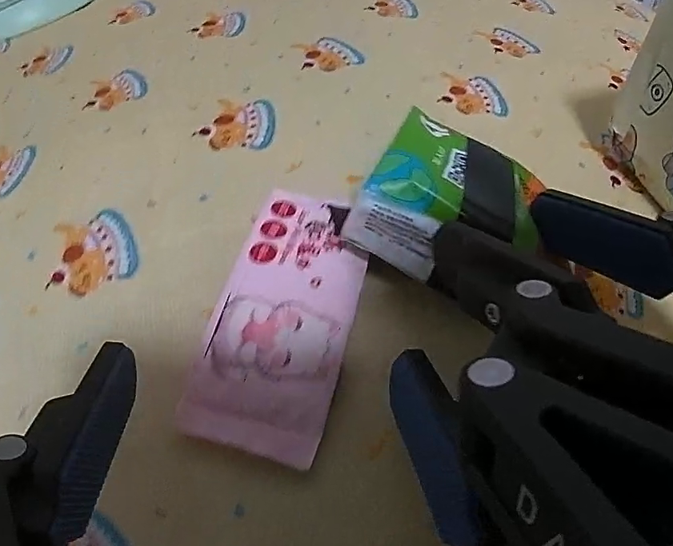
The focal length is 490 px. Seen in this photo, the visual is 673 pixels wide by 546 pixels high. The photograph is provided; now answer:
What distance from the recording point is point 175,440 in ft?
0.414

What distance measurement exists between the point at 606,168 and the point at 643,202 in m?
0.025

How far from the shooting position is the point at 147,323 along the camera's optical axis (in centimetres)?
14.9

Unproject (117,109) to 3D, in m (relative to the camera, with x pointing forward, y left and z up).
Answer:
(0.220, 0.109, 0.082)

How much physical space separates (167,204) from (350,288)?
0.080 m

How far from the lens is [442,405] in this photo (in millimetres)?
85

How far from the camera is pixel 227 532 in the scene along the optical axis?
11.2 centimetres

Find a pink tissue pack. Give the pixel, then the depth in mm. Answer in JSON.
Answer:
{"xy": [272, 340], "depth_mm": 143}

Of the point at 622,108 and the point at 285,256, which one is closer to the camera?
the point at 285,256

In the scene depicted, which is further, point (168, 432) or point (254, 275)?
point (254, 275)

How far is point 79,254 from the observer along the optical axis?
16.4 cm

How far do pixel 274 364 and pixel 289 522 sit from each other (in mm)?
45

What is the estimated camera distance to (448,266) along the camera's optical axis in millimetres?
128

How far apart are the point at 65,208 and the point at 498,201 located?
0.162 metres

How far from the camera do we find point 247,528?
4.45 inches

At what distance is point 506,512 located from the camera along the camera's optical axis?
0.055m

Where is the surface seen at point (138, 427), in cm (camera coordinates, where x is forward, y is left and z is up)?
(12.7, 5.4, -4.5)
